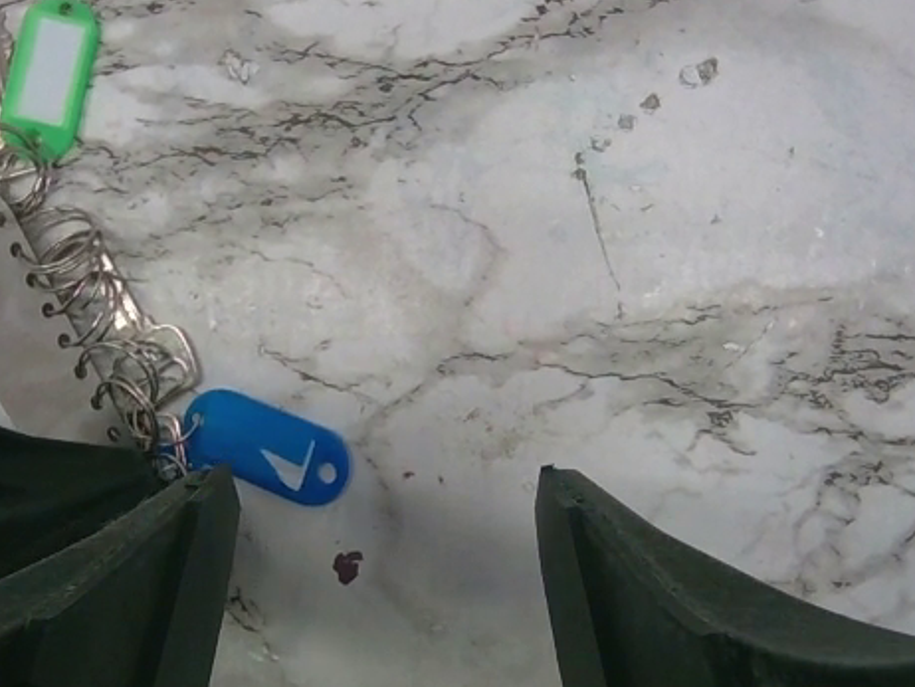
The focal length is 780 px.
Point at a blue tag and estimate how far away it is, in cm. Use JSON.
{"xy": [294, 458], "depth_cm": 21.1}
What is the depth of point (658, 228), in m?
0.196
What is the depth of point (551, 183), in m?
0.200
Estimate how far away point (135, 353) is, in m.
0.222
